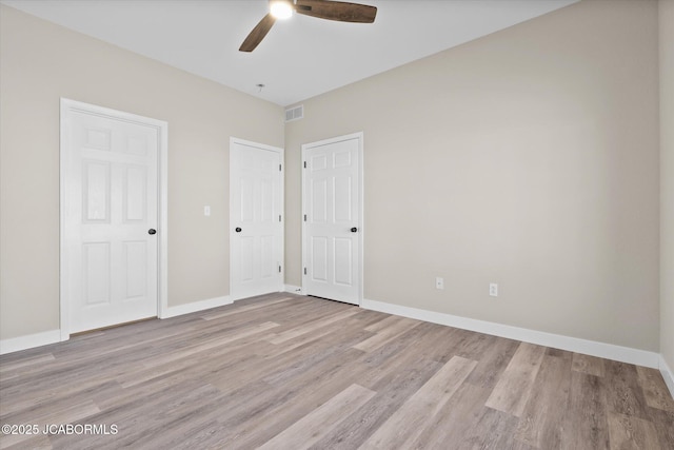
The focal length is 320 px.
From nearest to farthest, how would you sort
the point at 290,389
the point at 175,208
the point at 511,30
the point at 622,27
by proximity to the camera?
the point at 290,389, the point at 622,27, the point at 511,30, the point at 175,208

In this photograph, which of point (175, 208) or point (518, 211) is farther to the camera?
point (175, 208)

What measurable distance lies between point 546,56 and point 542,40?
0.15 m

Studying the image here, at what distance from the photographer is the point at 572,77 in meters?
2.66

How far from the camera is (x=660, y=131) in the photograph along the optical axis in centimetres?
227

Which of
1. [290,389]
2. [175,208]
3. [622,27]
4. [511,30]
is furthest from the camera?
[175,208]

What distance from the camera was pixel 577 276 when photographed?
2631 millimetres

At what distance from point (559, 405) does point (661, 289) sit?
123 centimetres

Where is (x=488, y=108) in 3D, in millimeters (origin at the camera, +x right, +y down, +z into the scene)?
(1466, -1134, 3098)

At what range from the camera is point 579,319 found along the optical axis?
2621 mm

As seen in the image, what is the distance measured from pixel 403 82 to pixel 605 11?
70.0 inches

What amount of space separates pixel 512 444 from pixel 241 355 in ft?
6.28

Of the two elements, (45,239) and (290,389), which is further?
(45,239)

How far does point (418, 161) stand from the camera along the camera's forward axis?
11.7 ft

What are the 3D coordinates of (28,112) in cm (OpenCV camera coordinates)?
(-267, -98, 276)

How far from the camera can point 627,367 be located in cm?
235

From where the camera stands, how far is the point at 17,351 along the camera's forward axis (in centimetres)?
267

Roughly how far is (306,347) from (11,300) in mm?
2498

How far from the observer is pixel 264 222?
4719 millimetres

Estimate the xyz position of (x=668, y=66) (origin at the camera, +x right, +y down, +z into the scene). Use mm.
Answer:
(2148, -1024, 2070)

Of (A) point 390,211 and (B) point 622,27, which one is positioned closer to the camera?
(B) point 622,27

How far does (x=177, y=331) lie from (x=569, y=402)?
3.23 m

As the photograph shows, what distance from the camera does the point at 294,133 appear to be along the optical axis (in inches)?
191
